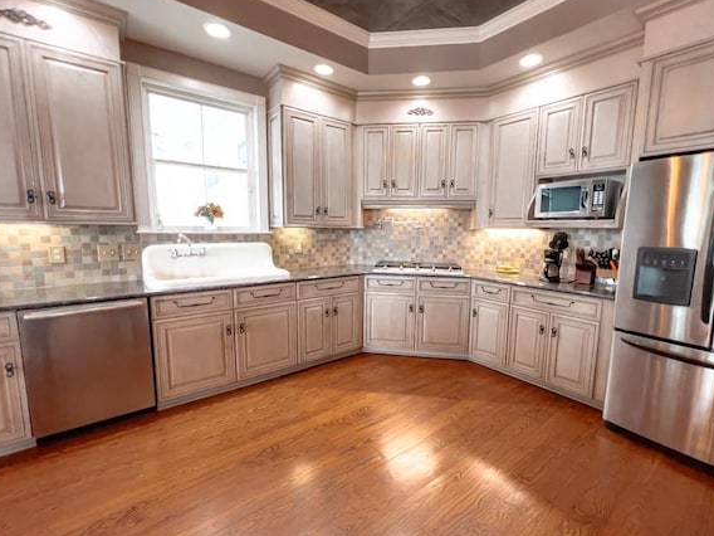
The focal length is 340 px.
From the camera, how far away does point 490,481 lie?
1749mm

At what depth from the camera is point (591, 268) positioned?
2.73 m

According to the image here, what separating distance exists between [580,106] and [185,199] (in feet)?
11.0

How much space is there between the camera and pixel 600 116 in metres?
2.53

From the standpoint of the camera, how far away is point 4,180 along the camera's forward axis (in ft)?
6.60

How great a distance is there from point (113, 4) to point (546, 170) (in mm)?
3345

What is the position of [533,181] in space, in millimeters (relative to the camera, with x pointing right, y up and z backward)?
(1597, 775, -2985)

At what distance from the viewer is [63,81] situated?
2.14 m

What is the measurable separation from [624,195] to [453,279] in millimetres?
1476

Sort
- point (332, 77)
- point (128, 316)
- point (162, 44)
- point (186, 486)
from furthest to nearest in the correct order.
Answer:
point (332, 77), point (162, 44), point (128, 316), point (186, 486)

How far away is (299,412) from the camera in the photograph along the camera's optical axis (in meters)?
2.44

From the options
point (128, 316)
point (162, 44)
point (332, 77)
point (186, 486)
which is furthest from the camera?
point (332, 77)

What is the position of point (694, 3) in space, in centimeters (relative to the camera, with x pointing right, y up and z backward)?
(192, 150, -184)

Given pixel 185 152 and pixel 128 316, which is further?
pixel 185 152

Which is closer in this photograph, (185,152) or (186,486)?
(186,486)

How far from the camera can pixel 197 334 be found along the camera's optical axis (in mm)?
2523

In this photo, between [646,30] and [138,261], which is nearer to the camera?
[646,30]

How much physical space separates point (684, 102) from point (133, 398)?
12.8ft

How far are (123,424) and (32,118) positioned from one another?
1.97 meters

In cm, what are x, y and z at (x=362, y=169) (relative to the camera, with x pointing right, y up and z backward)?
(7, 105, -358)

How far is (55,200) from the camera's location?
217 cm

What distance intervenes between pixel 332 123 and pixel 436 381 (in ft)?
8.67

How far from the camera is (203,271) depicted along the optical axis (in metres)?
2.96
